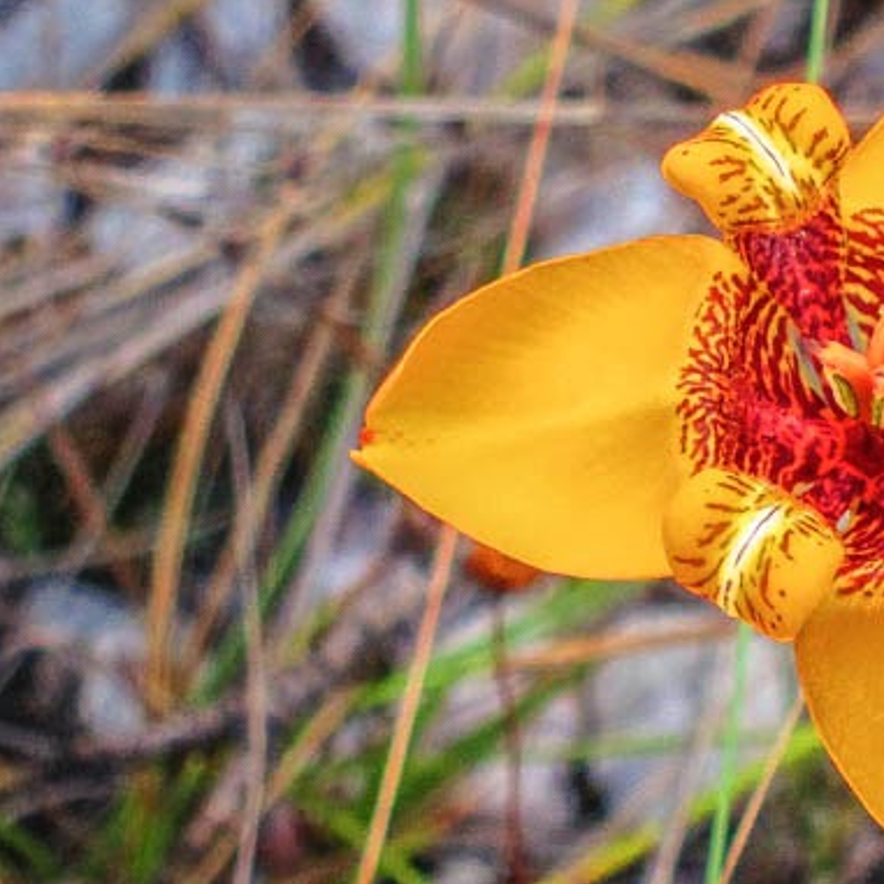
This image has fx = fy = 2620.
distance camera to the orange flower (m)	0.195
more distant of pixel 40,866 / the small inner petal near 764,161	pixel 40,866
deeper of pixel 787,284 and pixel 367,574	pixel 367,574
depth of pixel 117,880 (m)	0.272
